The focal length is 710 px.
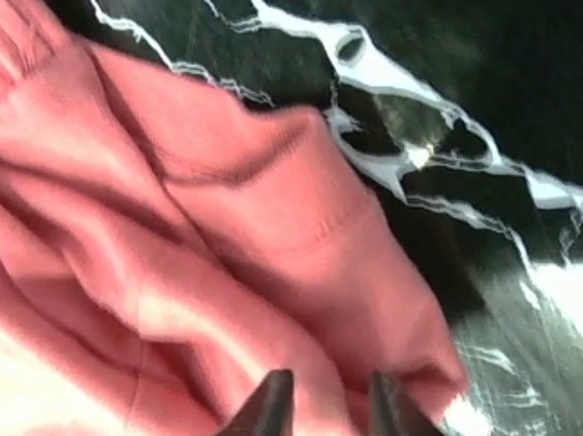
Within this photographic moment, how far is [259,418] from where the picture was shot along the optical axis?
0.372 feet

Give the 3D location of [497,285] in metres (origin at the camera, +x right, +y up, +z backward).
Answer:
(0.046, -0.015, -0.153)

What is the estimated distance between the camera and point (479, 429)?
0.175 metres

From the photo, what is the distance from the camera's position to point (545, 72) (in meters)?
0.128

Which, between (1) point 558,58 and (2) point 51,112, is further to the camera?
(2) point 51,112

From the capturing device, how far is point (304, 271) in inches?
6.22

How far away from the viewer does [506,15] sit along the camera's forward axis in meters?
0.127

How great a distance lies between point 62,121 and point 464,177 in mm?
89

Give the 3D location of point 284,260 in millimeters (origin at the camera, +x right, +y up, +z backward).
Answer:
(-1, -10, -159)

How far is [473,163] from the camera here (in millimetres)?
143

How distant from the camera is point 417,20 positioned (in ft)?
0.442

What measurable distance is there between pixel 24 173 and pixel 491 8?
0.109m

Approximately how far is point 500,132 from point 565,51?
19 millimetres

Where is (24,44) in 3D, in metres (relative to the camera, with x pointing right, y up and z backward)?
(-0.058, 0.037, -0.162)

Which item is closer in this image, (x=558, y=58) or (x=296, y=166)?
(x=558, y=58)

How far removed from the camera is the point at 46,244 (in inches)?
6.69

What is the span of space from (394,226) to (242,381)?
0.050 metres

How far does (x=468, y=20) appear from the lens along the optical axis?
131 mm

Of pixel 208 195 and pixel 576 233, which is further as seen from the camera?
pixel 208 195

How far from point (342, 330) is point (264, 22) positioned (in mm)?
68

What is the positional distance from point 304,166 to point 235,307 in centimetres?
3.5

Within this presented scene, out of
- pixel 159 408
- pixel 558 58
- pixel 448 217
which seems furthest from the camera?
pixel 159 408

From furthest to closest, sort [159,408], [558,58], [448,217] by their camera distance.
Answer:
1. [159,408]
2. [448,217]
3. [558,58]
